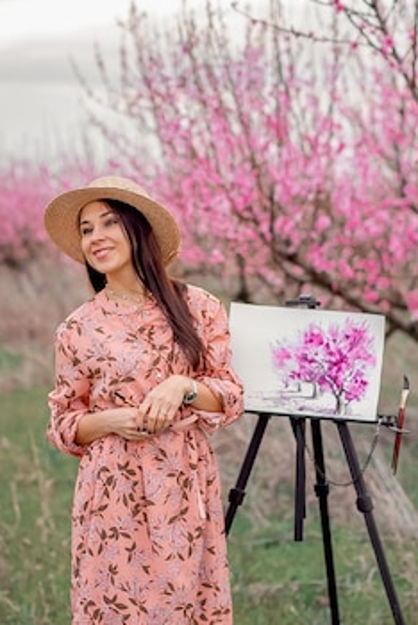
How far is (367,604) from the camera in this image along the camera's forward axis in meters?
5.41

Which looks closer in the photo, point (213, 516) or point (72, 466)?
point (213, 516)

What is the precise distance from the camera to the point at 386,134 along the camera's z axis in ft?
29.4

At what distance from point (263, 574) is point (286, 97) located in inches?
130

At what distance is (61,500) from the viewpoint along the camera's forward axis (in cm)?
749

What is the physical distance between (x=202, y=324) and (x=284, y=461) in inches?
165

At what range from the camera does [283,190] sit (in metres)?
7.97

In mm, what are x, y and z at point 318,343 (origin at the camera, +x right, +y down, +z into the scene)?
(314, 90, 3535)

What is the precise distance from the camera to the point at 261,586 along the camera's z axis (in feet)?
18.5

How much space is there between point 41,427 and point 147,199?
696 centimetres

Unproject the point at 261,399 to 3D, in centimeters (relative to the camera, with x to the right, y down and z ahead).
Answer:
(15, 25, 355)

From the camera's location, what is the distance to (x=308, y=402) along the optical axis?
3539 millimetres

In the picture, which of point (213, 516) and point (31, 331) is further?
point (31, 331)

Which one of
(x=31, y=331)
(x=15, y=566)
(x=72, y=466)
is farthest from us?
(x=31, y=331)

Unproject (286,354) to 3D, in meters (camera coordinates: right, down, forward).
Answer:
(0.22, 0.12, 3.54)

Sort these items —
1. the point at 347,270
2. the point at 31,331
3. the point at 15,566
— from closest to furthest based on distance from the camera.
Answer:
the point at 15,566
the point at 347,270
the point at 31,331

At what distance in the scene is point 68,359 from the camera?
3.27 metres

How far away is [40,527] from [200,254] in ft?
9.09

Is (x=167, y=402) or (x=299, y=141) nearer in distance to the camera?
(x=167, y=402)

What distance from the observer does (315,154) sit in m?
8.04

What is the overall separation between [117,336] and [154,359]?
4.7 inches

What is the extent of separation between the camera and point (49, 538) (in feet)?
21.5

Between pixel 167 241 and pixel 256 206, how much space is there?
177 inches
